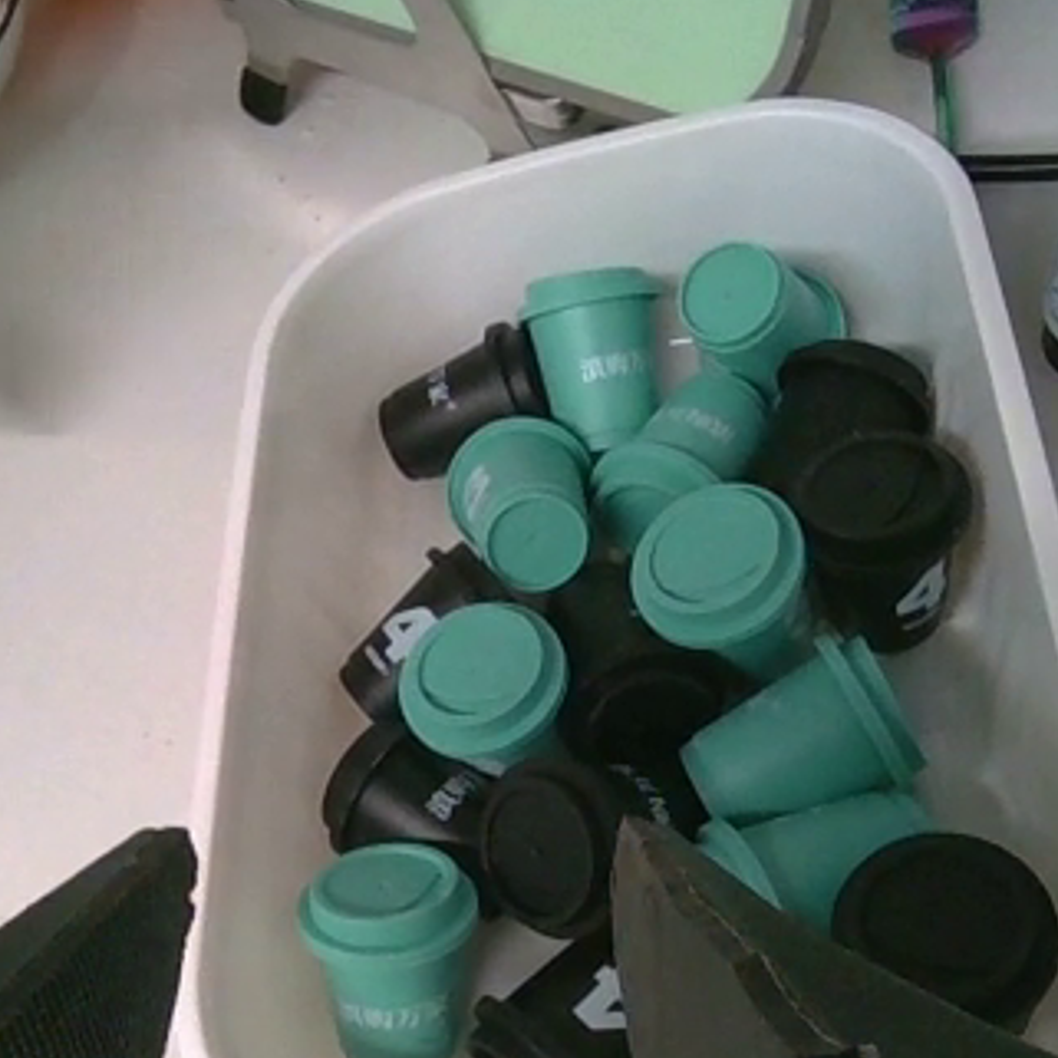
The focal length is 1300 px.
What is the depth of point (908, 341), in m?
0.295
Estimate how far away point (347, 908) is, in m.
0.249
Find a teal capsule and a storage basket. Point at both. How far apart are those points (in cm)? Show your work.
Teal capsule: pixel (387, 957), depth ≈ 24.3 cm
Storage basket: pixel (245, 502), depth ≈ 28.3 cm
Difference in the image plane ≈ 9.7 cm
Depth difference = 28.3 - 24.3 = 4.0 cm
Straight-line distance = sqrt(difference in the image plane^2 + depth difference^2) = sqrt(9.7^2 + 4.0^2) = 10.5 cm
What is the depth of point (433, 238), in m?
0.320
